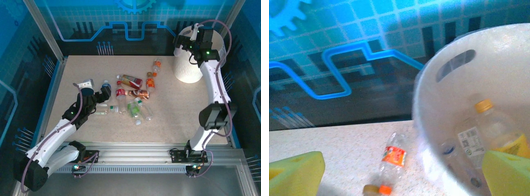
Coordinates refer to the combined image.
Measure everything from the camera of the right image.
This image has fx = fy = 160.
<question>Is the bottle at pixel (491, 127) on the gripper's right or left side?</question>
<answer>right</answer>
